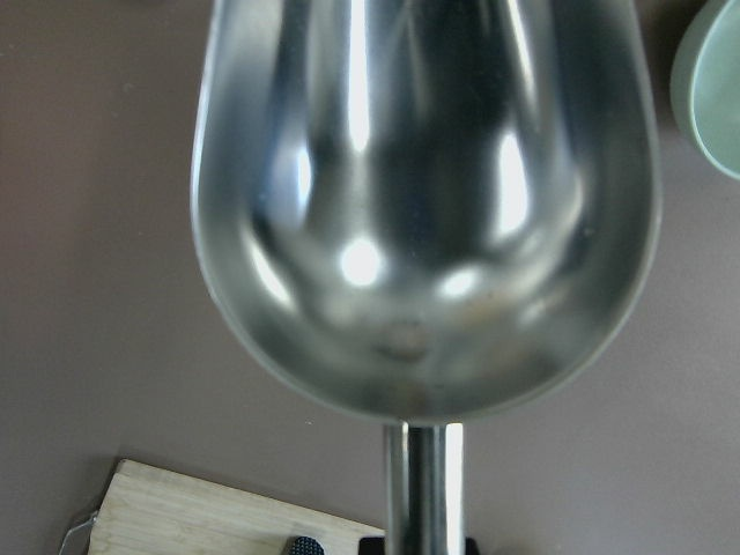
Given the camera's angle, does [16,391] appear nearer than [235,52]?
No

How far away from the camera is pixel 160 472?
1.488 ft

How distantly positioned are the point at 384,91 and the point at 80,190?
0.982 feet

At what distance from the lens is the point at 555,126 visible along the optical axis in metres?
0.12

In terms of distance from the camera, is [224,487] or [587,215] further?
[224,487]

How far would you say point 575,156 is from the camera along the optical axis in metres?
0.12

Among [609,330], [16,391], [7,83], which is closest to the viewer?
[609,330]

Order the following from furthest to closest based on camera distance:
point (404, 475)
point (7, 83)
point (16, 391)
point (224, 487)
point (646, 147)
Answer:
point (224, 487)
point (16, 391)
point (7, 83)
point (646, 147)
point (404, 475)

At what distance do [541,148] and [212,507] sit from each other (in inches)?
17.66

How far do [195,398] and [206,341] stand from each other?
0.182ft

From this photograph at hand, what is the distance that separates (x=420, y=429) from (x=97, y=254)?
13.35 inches

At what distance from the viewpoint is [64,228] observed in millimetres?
363

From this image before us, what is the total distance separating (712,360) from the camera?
462mm

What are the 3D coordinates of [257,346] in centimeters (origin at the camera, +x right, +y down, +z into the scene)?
(-2.4, 1.5, 11.4)

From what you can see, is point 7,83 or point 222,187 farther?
point 7,83

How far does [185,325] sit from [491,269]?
1.099 feet

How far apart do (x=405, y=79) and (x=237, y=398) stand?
36.3 cm

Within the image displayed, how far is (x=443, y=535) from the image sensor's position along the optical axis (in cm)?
10.3

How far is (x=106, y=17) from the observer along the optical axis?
311 mm

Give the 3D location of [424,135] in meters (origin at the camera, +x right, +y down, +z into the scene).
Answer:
(0.013, -0.033, 0.126)

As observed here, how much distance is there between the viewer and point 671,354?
0.46 m

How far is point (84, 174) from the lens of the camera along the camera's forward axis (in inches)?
13.72

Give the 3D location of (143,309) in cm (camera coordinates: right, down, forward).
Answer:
(-16.8, 2.5, 39.4)
